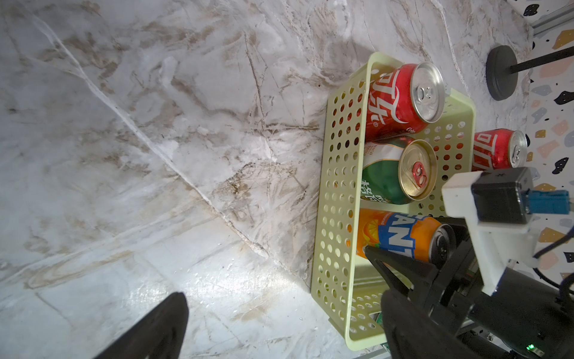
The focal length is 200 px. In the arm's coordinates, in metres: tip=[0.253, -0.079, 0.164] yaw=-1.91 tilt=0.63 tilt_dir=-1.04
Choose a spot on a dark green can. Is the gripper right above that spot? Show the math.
Dark green can: pixel (384, 174)
Going straight down, the gripper lands at: (227, 233)
Error right in the image ≈ 0.126 m
Error up in the image ≈ 0.061 m
Image right, in the arm's axes = (cos(yaw), sin(yaw)) = (cos(-1.91), sin(-1.91)) = (-0.333, -0.943)
Image up, in the arm's axes = (-sin(yaw), cos(yaw)) = (0.943, -0.333)
Move = error right × image right + error up × image up = 0.126 × (-0.333, -0.943) + 0.061 × (0.943, -0.333) = (0.016, -0.139) m
New position = tip + move = (0.253, -0.079) + (0.016, -0.139) = (0.269, -0.218) m
Distance to move = √(0.016² + (-0.139)²) = 0.140 m
Lined up (within 0.02 m)? 0.140 ≥ 0.02, so no
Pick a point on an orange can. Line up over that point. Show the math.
Orange can: pixel (401, 238)
Going straight down, the gripper lands at: (227, 233)
Error right in the image ≈ 0.166 m
Error up in the image ≈ -0.001 m
Image right, in the arm's axes = (cos(yaw), sin(yaw)) = (cos(-1.91), sin(-1.91)) = (-0.333, -0.943)
Image up, in the arm's axes = (-sin(yaw), cos(yaw)) = (0.943, -0.333)
Move = error right × image right + error up × image up = 0.166 × (-0.333, -0.943) + (-0.001) × (0.943, -0.333) = (-0.056, -0.156) m
New position = tip + move = (0.253, -0.079) + (-0.056, -0.156) = (0.197, -0.235) m
Distance to move = √((-0.056)² + (-0.156)²) = 0.166 m
Lined up before the move (within 0.02 m)? 0.166 ≥ 0.02, so no
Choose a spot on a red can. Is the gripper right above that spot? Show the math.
Red can: pixel (401, 99)
Going straight down, the gripper lands at: (227, 233)
Error right in the image ≈ 0.138 m
Error up in the image ≈ 0.126 m
Image right, in the arm's axes = (cos(yaw), sin(yaw)) = (cos(-1.91), sin(-1.91)) = (-0.333, -0.943)
Image up, in the arm's axes = (-sin(yaw), cos(yaw)) = (0.943, -0.333)
Move = error right × image right + error up × image up = 0.138 × (-0.333, -0.943) + 0.126 × (0.943, -0.333) = (0.073, -0.172) m
New position = tip + move = (0.253, -0.079) + (0.073, -0.172) = (0.326, -0.251) m
Distance to move = √(0.073² + (-0.172)²) = 0.187 m
Lined up (within 0.02 m)? 0.187 ≥ 0.02, so no
